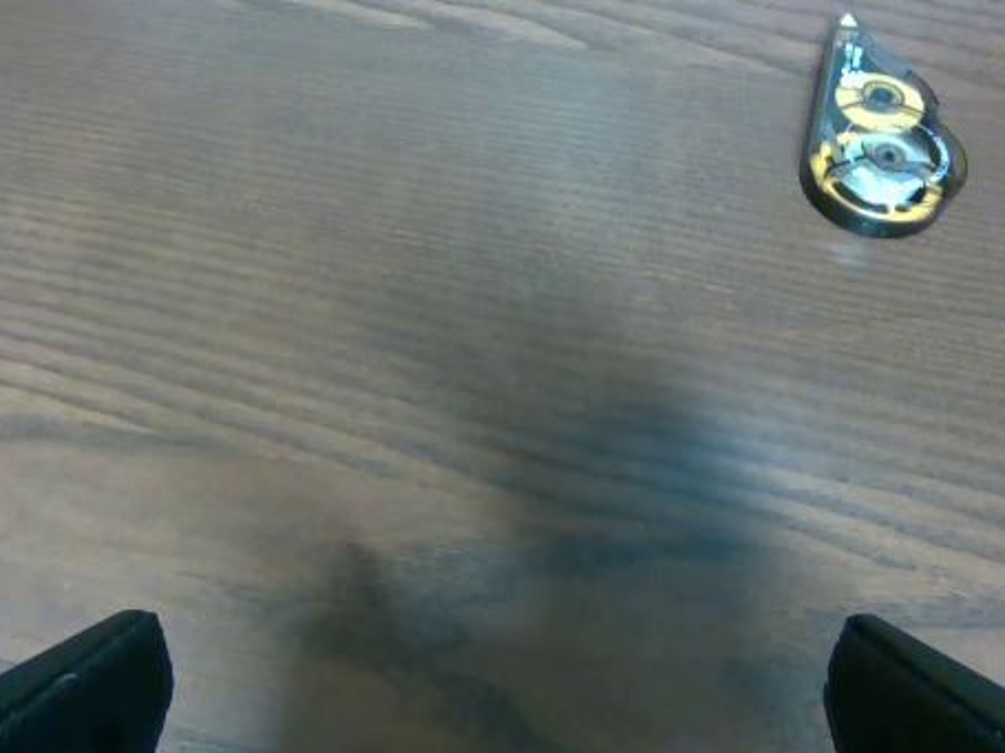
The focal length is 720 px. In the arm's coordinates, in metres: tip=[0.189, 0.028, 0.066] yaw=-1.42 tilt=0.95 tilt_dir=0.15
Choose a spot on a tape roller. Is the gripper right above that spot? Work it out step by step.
Tape roller: pixel (882, 175)
Spot straight below the gripper: (487, 707)
Offset right in the image ≈ 0.121 m
Offset up in the image ≈ 0.153 m
Image right, in the arm's axes = (cos(yaw), sin(yaw)) = (cos(-1.42), sin(-1.42)) = (0.150, -0.989)
Image up, in the arm's axes = (-sin(yaw), cos(yaw)) = (0.989, 0.150)
Move = offset right × image right + offset up × image up = 0.121 × (0.150, -0.989) + 0.153 × (0.989, 0.150) = (0.169, -0.097) m
Goal = tip + move = (0.189, 0.028) + (0.169, -0.097) = (0.358, -0.069) m
Length of the move = √(0.169² + (-0.097)²) = 0.195 m
Lined up (within 0.02 m)? 0.195 ≥ 0.02, so no
